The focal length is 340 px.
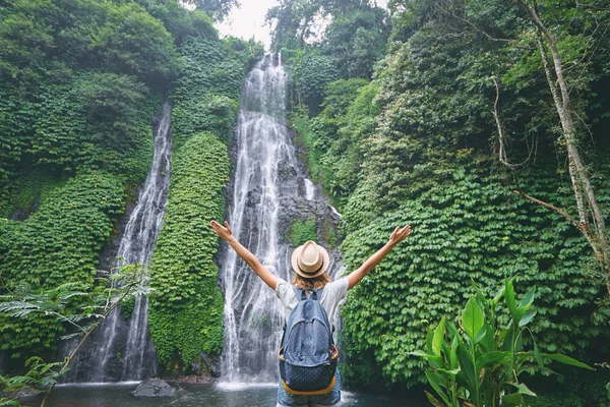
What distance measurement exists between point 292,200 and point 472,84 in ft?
21.0

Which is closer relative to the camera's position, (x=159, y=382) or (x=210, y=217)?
(x=159, y=382)

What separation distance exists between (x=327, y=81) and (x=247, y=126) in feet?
15.3

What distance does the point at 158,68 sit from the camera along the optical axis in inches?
564

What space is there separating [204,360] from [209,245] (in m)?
3.26

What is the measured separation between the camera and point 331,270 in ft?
30.9

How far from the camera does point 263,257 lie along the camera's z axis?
10617 mm

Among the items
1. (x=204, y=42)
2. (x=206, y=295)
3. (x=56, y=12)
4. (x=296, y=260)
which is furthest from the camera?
(x=204, y=42)

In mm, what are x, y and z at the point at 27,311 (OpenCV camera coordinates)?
(-3039, 1188, 3676)

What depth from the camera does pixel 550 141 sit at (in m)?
7.13

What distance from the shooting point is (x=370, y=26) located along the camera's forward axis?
1722 centimetres

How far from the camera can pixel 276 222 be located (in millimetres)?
11312

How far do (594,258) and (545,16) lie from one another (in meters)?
4.38

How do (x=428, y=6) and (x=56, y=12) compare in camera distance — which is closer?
(x=428, y=6)

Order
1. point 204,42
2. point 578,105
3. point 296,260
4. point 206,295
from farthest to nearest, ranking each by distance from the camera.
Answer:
point 204,42 > point 206,295 > point 578,105 > point 296,260

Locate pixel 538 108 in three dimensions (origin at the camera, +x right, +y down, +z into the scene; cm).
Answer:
(488, -199, 702)

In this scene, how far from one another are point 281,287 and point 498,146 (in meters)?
7.10

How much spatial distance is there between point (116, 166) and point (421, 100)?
9.95 m

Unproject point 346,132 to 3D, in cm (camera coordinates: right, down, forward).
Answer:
(150, -258, 1223)

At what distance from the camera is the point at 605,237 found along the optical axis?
486cm

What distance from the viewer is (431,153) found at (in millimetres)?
8070

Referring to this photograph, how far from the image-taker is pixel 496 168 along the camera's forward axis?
7.11 m

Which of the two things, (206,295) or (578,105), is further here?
(206,295)
